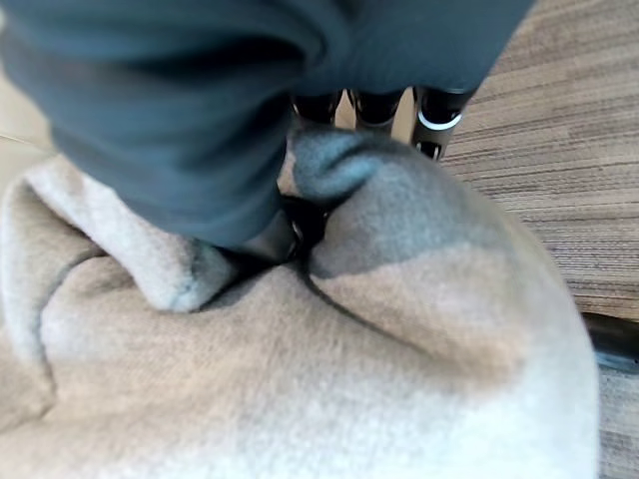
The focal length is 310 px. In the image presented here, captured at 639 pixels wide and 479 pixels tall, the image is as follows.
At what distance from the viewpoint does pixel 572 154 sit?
47.2 cm

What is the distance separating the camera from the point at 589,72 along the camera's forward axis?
482mm

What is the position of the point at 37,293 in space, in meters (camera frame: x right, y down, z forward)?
(-0.063, 0.010, 0.073)

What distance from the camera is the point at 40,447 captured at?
0.198 feet

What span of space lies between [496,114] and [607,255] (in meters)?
0.279

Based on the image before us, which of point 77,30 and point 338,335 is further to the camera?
point 338,335

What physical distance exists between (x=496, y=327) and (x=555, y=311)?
18 millimetres

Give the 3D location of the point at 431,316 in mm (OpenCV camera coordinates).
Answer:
(25, 13, 63)

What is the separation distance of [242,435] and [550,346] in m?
0.063

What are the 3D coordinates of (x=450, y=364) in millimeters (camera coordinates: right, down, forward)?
(28, 22, 61)

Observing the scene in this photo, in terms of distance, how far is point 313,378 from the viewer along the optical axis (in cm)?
6.0

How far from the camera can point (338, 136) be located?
7.5 cm

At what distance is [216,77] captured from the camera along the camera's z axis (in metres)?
0.044

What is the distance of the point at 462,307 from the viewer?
62 millimetres

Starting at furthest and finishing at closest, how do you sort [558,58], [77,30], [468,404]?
[558,58] → [468,404] → [77,30]

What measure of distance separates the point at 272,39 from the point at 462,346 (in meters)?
0.063

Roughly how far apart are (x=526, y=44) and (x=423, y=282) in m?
0.697

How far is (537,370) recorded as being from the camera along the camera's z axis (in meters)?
0.061

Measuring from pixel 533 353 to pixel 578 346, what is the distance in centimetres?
1.6

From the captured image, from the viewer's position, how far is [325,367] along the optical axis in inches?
2.40

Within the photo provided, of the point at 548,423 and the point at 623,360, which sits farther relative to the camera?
the point at 623,360

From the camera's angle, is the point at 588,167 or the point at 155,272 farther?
the point at 588,167

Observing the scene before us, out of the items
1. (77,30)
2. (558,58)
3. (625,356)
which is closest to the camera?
(77,30)
